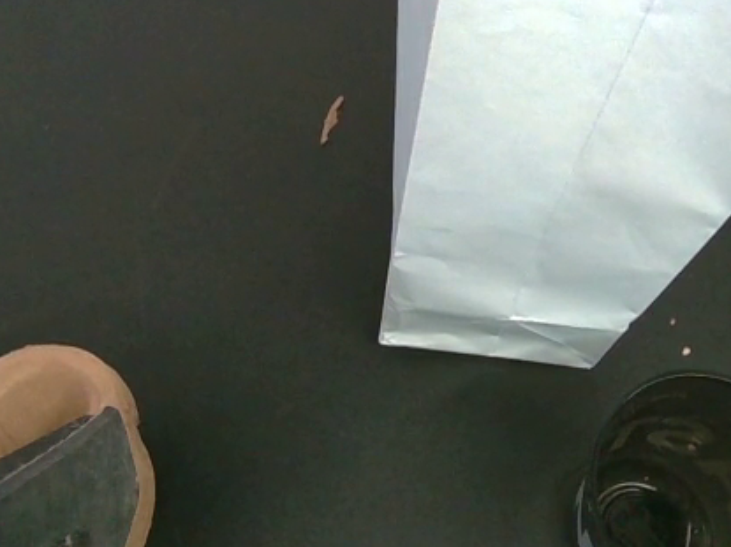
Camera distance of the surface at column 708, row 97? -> 18.4 centimeters
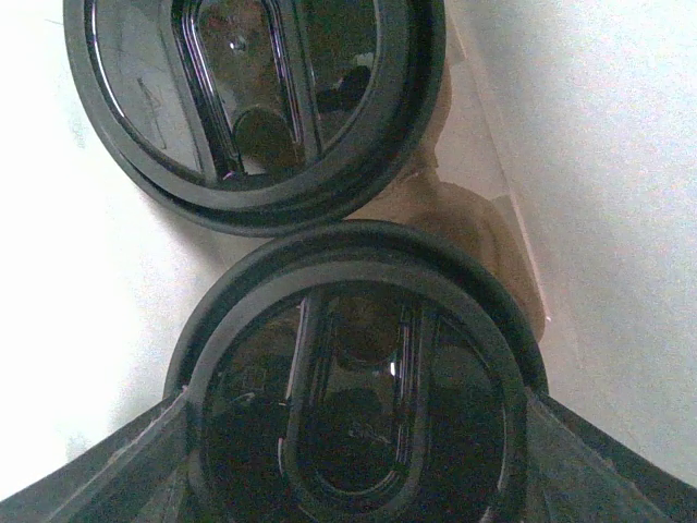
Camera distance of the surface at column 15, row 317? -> 14.4 centimeters
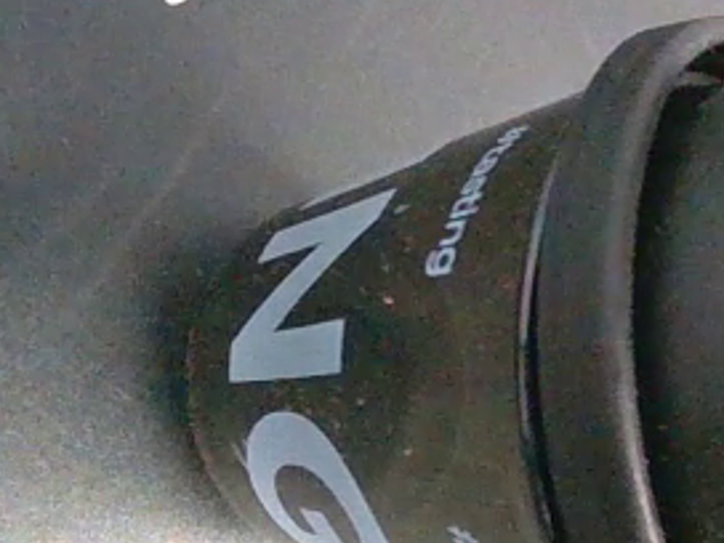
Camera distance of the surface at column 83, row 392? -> 17.5 centimeters
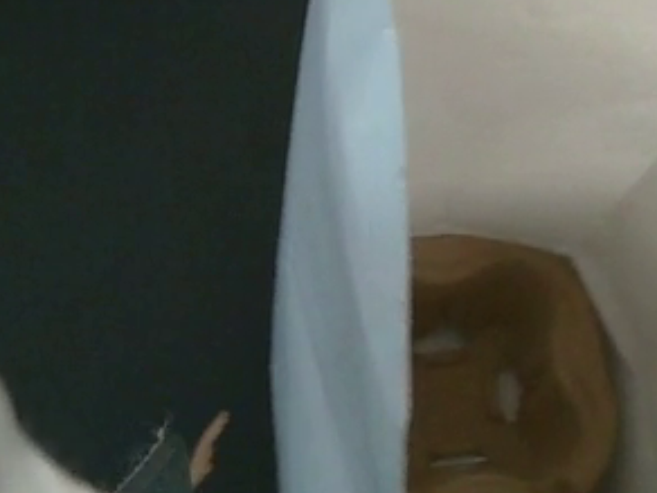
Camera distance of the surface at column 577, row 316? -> 34.1 centimeters
